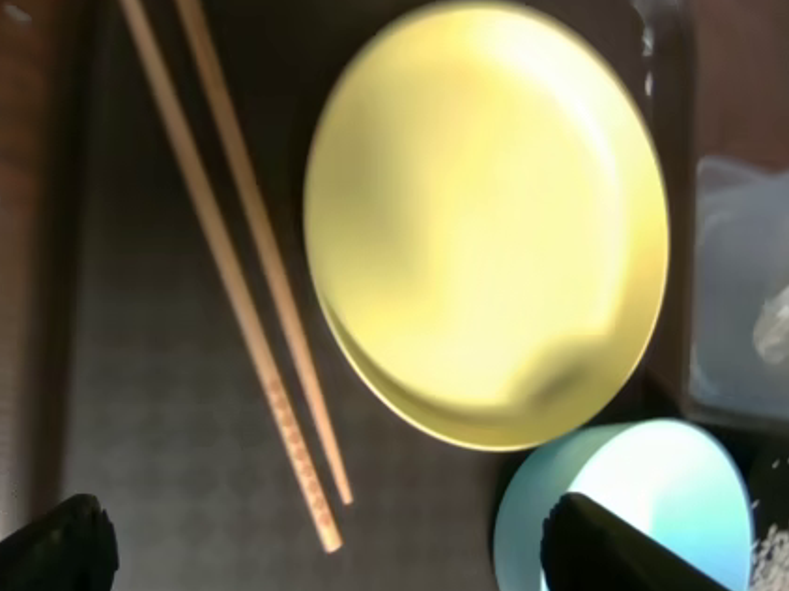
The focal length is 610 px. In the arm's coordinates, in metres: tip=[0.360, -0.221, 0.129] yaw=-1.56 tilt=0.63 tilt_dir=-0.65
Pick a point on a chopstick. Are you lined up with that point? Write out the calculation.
Chopstick: at (180, 137)
Spot straight below the gripper: (163, 415)
Offset right in the picture: about 0.004 m
Offset up in the picture: about 0.101 m
Picture right, in the arm's axes = (cos(yaw), sin(yaw)) = (cos(-1.56), sin(-1.56)) = (0.011, -1.000)
Picture up, in the arm's axes = (-sin(yaw), cos(yaw)) = (1.000, 0.011)
Move = offset right * picture right + offset up * picture up = 0.004 * (0.011, -1.000) + 0.101 * (1.000, 0.011) = (0.101, -0.003) m
Goal = tip + move = (0.360, -0.221) + (0.101, -0.003) = (0.461, -0.224) m
Length of the move = sqrt(0.101^2 + (-0.003)^2) = 0.101 m
Lined up (within 0.02 m)? 0.101 >= 0.02, so no
